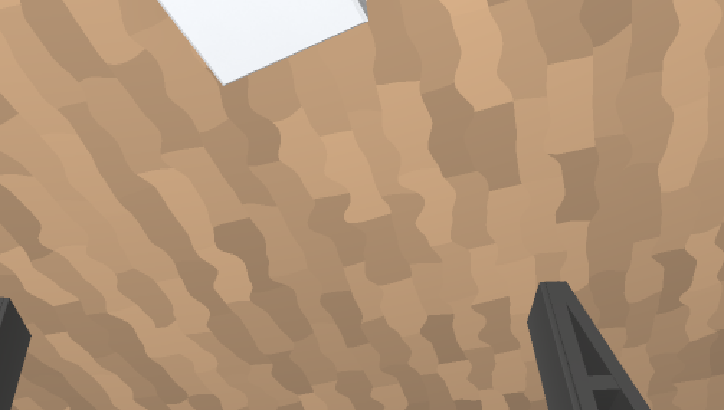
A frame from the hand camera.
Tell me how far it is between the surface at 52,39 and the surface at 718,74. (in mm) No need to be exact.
Roughly 263 mm in a straight line.
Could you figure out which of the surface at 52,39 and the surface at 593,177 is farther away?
The surface at 593,177.
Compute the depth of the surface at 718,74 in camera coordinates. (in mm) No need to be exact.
311 mm.
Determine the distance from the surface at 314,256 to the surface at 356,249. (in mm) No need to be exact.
It comes to 22 mm.
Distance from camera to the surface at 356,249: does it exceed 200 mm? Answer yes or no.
Yes
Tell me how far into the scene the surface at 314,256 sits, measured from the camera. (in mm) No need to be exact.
The surface at 314,256 sits about 378 mm away.
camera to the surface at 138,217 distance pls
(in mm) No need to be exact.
Somewhere near 346 mm.
